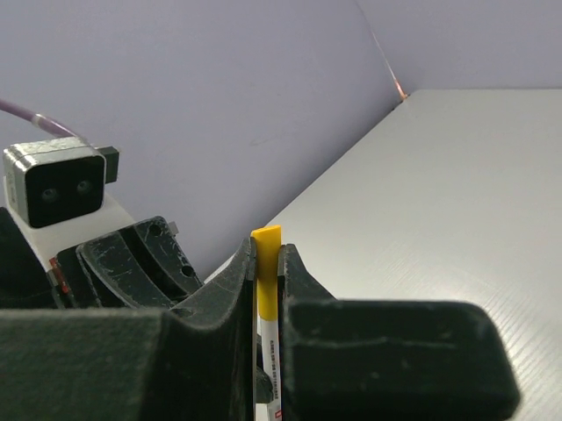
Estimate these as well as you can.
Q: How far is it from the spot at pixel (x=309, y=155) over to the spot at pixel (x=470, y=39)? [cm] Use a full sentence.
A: The spot at pixel (x=309, y=155) and the spot at pixel (x=470, y=39) sit about 39.3cm from each other.
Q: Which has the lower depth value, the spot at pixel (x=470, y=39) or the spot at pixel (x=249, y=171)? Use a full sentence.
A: Looking at the spot at pixel (x=470, y=39) and the spot at pixel (x=249, y=171), the camera sits closer to the spot at pixel (x=470, y=39).
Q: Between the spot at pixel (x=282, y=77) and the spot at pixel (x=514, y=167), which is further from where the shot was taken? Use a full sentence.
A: Comparing the spot at pixel (x=282, y=77) and the spot at pixel (x=514, y=167), the more distant object is the spot at pixel (x=282, y=77).
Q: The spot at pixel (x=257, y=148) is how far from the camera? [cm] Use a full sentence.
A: From the viewpoint of this photo, the spot at pixel (x=257, y=148) is 76.7cm away.
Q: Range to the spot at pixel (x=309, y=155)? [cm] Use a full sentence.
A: The spot at pixel (x=309, y=155) has a depth from the camera of 82.7cm.
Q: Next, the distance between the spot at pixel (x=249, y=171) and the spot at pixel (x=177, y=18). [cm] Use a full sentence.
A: Going straight from the spot at pixel (x=249, y=171) to the spot at pixel (x=177, y=18) covers 32.5cm.
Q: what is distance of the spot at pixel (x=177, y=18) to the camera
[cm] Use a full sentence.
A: From the lens, the spot at pixel (x=177, y=18) is about 62.8cm away.
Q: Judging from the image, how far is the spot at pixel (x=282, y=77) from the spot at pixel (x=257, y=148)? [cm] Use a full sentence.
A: Taking depth into account, the spot at pixel (x=282, y=77) and the spot at pixel (x=257, y=148) are 16.1cm apart.
